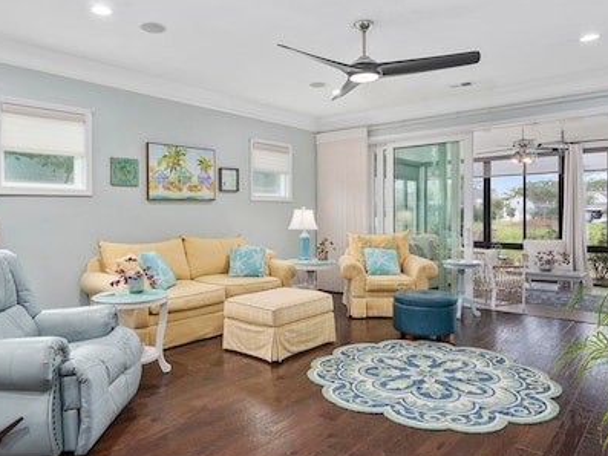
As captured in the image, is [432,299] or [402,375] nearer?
[402,375]

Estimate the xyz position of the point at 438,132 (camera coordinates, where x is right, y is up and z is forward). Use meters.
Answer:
(1.74, 1.25, 6.07)

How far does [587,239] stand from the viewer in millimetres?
8234

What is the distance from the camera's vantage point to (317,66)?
4.50 metres

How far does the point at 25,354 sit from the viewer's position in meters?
2.17

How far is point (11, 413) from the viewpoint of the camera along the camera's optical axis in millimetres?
2189

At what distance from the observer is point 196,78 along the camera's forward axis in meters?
4.92

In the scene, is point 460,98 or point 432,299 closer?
point 432,299

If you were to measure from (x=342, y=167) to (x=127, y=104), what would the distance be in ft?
10.5

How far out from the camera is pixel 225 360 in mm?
3821

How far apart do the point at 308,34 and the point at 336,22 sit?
1.01 feet

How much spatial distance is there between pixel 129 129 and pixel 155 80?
616mm

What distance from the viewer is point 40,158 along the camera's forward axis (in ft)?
13.8

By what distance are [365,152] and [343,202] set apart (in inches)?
31.2

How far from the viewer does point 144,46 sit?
13.0 feet

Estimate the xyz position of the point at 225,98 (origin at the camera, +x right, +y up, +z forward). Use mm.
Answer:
(-968, 1594, 5634)

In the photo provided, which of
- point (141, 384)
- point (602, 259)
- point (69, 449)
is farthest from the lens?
point (602, 259)

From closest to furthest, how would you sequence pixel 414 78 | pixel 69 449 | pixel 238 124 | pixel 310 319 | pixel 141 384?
pixel 69 449
pixel 141 384
pixel 310 319
pixel 414 78
pixel 238 124

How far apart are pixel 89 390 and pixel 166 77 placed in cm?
355

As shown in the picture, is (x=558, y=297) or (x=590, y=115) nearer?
(x=590, y=115)

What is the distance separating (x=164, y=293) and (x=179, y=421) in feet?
3.53

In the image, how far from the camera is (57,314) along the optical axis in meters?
2.93

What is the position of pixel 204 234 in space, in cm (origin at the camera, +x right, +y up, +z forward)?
(-121, -8, 558)
